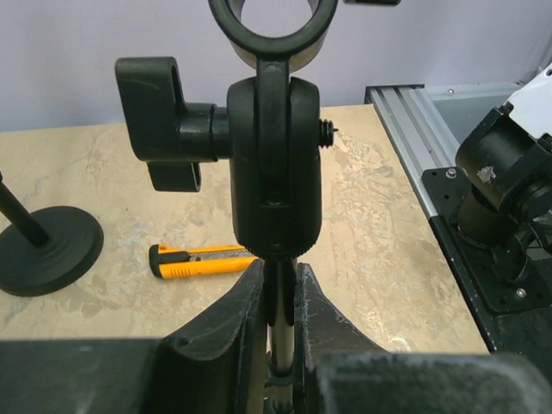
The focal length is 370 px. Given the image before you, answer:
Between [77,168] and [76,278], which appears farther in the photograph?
[77,168]

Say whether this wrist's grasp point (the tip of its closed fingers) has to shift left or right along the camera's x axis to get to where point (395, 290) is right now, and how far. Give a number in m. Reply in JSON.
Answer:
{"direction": "right", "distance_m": 0.121}

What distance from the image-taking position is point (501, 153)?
30.2 centimetres

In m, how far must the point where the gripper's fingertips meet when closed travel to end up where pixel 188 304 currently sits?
0.25

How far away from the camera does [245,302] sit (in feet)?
0.33

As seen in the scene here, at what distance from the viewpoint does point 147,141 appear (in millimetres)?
96

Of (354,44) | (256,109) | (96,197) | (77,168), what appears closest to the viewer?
(256,109)

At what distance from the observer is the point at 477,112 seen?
562mm

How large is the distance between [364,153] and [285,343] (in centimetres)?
42.7

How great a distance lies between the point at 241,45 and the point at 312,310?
6.5 cm

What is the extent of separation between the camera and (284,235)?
0.318 ft

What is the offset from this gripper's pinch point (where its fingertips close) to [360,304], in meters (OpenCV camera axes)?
(0.082, 0.073, 0.219)

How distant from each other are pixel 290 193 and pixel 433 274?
1.135 ft

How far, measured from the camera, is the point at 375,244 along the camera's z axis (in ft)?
1.36

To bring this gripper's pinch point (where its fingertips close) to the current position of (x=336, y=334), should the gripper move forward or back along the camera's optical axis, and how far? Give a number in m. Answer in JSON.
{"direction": "back", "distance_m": 0.070}

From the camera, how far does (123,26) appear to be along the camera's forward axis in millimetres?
502

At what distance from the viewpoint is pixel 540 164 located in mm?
279

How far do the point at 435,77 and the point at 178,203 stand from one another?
1.511ft

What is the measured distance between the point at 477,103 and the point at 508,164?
13.17 inches

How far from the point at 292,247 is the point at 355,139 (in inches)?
18.15

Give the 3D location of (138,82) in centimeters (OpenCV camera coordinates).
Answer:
(-3.3, -3.0, 9.2)

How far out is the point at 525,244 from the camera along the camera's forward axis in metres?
0.36

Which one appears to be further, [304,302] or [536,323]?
[536,323]

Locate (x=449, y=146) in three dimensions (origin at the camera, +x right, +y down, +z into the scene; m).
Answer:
(0.247, -0.086, 0.509)

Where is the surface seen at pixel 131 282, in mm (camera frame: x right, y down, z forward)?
(-149, 78, 393)

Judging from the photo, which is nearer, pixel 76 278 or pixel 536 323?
pixel 536 323

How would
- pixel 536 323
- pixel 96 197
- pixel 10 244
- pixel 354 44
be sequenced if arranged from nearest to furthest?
pixel 536 323 → pixel 10 244 → pixel 96 197 → pixel 354 44
